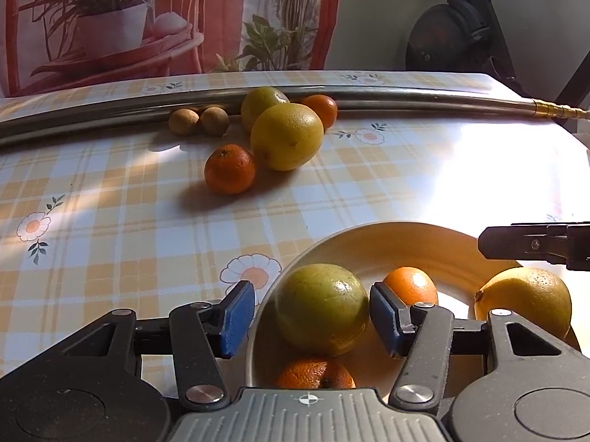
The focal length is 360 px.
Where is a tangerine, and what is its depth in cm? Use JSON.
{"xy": [229, 169], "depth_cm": 25.0}
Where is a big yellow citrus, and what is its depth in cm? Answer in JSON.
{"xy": [287, 137], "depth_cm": 26.4}
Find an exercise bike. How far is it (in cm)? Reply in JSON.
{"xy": [482, 15], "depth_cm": 101.3}
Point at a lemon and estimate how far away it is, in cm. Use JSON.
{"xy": [525, 301], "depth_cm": 16.0}
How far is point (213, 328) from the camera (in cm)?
9.8
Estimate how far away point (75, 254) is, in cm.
20.2
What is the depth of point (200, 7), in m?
0.646
